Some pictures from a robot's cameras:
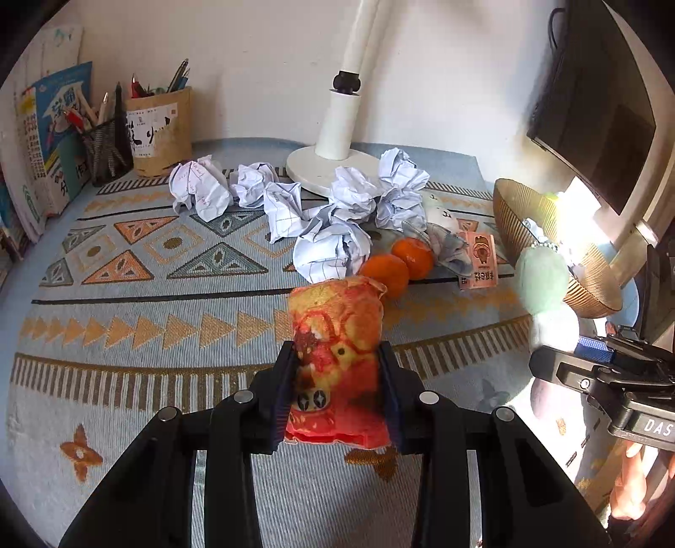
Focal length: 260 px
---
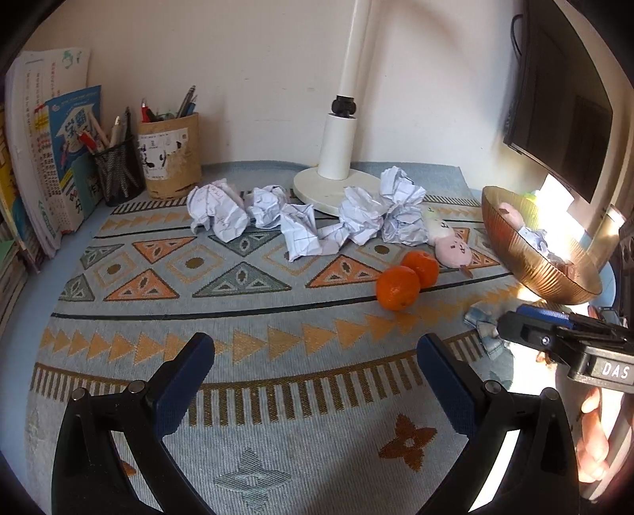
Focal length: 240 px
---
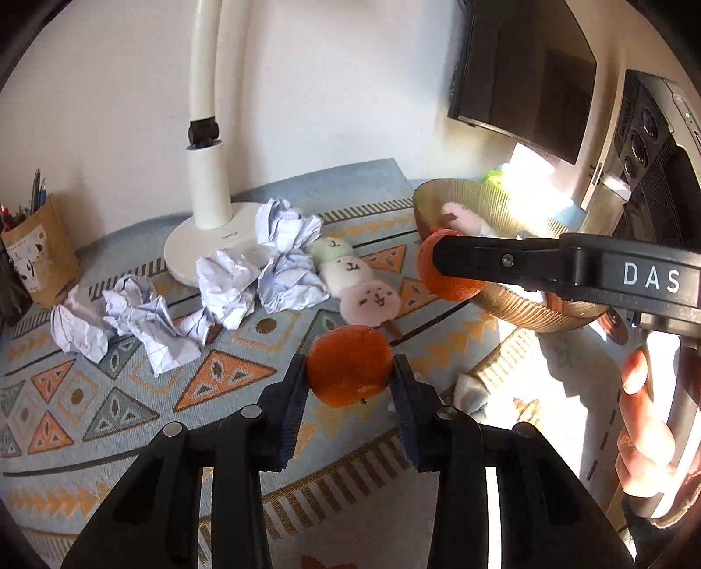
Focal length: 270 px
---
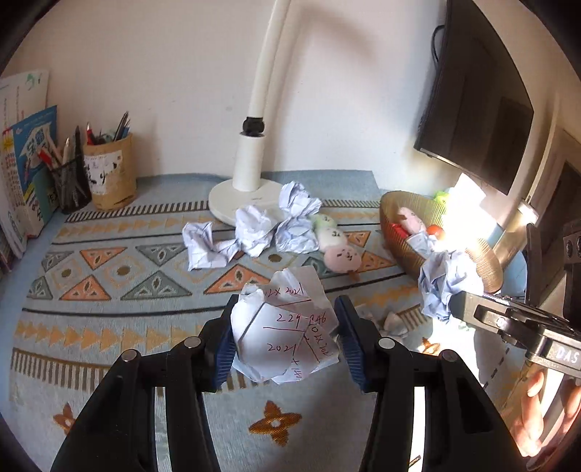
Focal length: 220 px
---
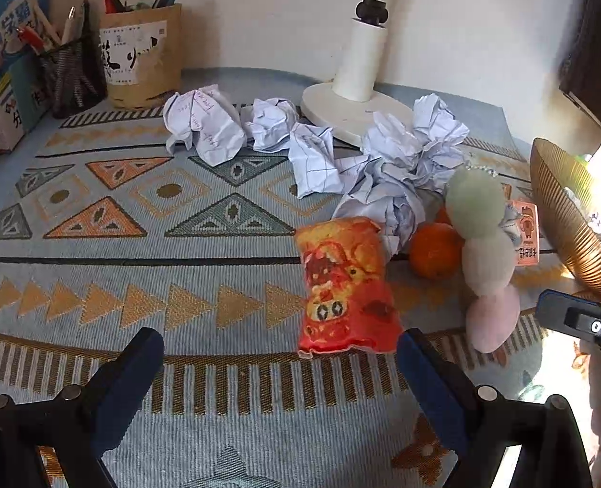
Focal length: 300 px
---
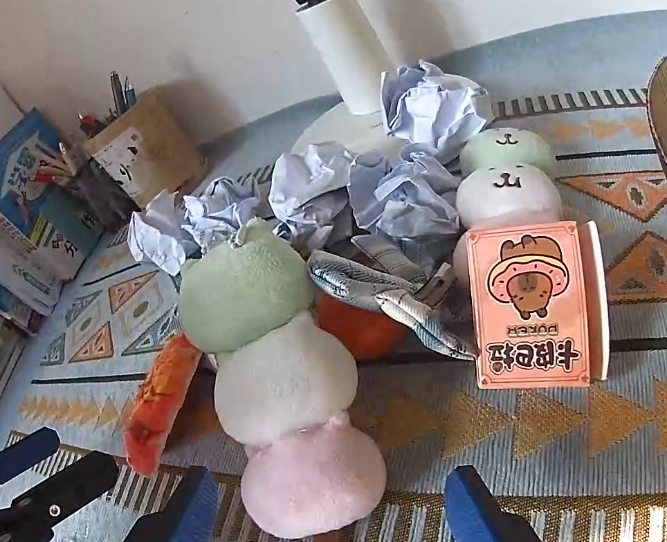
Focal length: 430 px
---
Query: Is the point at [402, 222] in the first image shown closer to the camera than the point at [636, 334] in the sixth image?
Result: No.
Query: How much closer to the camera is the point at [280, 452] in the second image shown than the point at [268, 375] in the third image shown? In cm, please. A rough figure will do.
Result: 7 centimeters.
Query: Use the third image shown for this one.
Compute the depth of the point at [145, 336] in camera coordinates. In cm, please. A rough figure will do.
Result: 16 centimeters.
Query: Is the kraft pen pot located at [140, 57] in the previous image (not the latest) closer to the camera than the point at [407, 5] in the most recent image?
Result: Yes.
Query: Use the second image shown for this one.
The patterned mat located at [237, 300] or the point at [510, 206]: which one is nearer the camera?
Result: The patterned mat located at [237, 300].
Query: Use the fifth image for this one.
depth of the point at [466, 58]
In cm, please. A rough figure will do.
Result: 35 centimeters.
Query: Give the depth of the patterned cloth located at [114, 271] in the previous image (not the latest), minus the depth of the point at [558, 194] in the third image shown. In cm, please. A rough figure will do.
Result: -31 centimeters.
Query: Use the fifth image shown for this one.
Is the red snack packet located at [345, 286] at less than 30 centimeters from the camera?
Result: Yes.
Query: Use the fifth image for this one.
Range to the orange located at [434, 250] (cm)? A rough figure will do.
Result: 17 centimeters.
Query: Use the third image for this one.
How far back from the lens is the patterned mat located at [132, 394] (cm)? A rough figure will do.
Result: 15 centimeters.
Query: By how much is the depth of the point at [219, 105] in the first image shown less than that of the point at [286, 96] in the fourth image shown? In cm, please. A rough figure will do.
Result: 6 centimeters.
